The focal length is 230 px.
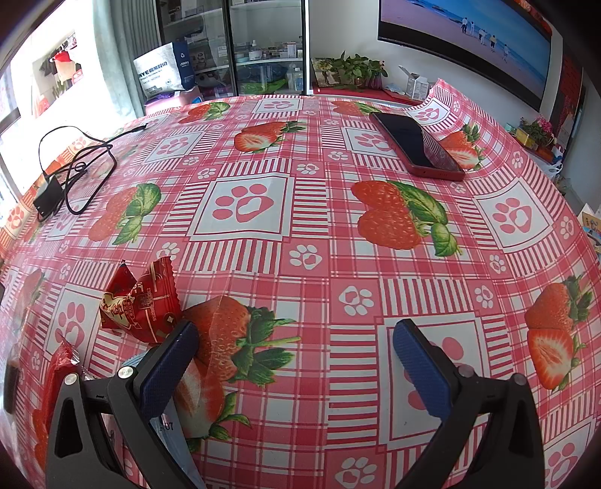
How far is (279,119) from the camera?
259 mm

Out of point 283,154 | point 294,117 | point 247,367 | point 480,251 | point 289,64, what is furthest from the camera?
point 289,64

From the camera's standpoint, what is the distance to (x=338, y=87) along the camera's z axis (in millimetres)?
1178

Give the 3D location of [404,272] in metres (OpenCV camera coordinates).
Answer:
(0.065, 0.010, 0.126)

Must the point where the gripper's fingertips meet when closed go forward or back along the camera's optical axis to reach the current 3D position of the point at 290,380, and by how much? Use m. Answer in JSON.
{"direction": "back", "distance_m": 0.036}

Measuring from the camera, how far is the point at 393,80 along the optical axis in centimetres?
114.5

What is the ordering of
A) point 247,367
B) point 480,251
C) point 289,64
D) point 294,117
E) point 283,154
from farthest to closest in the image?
point 289,64, point 294,117, point 283,154, point 480,251, point 247,367

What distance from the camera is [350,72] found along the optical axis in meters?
1.082

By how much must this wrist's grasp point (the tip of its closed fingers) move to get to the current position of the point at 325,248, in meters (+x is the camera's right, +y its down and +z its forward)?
(0.019, -0.040, 0.007)

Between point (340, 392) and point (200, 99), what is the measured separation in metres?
1.471

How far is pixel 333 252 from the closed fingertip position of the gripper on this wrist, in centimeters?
4.4

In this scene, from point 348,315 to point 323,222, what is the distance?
64 millimetres

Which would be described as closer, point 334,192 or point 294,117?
point 334,192

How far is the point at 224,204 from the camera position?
0.163m

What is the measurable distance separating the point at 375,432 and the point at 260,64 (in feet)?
5.211

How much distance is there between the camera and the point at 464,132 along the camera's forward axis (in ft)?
0.675

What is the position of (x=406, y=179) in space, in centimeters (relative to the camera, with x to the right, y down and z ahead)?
(9.9, -6.8, 18.1)

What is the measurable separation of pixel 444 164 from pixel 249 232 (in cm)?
20.1

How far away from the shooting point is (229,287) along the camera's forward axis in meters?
0.123

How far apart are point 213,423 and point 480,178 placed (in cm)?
30.3

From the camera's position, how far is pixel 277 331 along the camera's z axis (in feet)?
0.355

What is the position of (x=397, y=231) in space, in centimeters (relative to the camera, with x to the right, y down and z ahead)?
(6.9, -1.7, 14.5)

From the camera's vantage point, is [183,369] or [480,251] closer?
[183,369]

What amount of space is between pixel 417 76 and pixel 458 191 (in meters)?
1.566

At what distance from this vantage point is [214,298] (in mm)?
119

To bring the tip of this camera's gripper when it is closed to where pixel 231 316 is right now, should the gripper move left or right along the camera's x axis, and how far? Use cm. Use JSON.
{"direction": "left", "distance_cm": 3.2}
